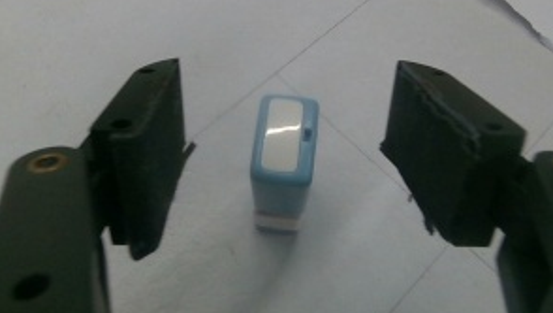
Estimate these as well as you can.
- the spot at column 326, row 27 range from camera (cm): 18.0
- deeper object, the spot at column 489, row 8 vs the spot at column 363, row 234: spot at column 489, row 8
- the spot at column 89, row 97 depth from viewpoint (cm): 16.5
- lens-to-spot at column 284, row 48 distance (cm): 17.6
